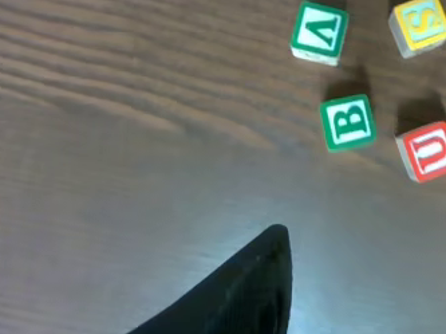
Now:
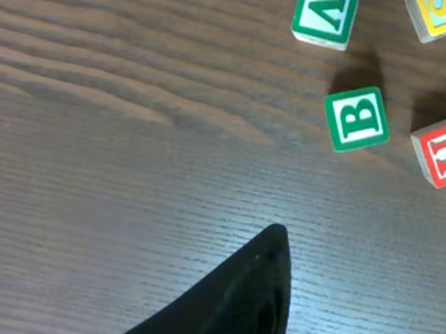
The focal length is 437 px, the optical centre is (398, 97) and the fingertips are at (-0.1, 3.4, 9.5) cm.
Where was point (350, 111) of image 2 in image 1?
[342, 115]
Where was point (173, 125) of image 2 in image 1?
[184, 133]
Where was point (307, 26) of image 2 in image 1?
[304, 43]
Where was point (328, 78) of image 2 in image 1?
[323, 89]
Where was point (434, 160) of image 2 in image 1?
[416, 157]
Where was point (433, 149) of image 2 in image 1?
[414, 148]
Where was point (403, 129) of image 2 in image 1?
[389, 132]
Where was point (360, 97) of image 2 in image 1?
[351, 103]
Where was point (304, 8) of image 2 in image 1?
[302, 28]
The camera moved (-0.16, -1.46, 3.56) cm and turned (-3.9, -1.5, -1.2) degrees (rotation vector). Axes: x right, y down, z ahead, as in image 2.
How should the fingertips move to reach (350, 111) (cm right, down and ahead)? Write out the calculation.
Same point in image 1: (342, 115)
Lens distortion: small
Without the rotation = (342, 115) rotated by (3.9, 1.5, 1.2) degrees = (354, 84)
Shift in y = 84 - 111 = -27 px
Pixels from centre = 84 - 97 = -13 px
Depth = (focal length * move down - pixels from centre * move ahead) / shift = (437 * (-1.46) - (-13) * 3.56) / (-27) = (-638.02 - (-46.28)) / (-27) = -591.74 / (-27) = 21.9 cm
Right of the camera = (x - centre x) * depth / focal length = (350 - 398) * 21.9 / 437 = -2.4 cm
Down from the camera = (y - centre y) * depth / focal length = (111 - 97) * 21.9 / 437 = 0.7 cm
Offset = (right, down, depth) - fingertips = (-2.4, 0.7, 21.9) - (-0.1, 3.4, 9.5) = (-2.3, -2.7, 12.4) cm
Between the fingers? no
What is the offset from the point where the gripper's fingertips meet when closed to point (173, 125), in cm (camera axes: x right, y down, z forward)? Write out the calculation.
Same point in image 1: (184, 133)
Lens distortion: small
Without the rotation = (184, 133) rotated by (3.9, 1.5, 1.2) degrees = (198, 99)
Shift in y = 99 - 125 = -26 px
Pixels from centre = 99 - 97 = 2 px
Depth = (focal length * move down - pixels from centre * move ahead) / shift = (437 * (-1.46) - 2 * 3.56) / (-26) = (-638.02 - 7.12) / (-26) = -645.14 / (-26) = 24.8 cm
Right of the camera = (x - centre x) * depth / focal length = (173 - 398) * 24.8 / 437 = -12.8 cm
Down from the camera = (y - centre y) * depth / focal length = (125 - 97) * 24.8 / 437 = 1.6 cm
Offset = (right, down, depth) - fingertips = (-12.8, 1.6, 24.8) - (-0.1, 3.4, 9.5) = (-12.7, -1.8, 15.3) cm
Between the fingers? no
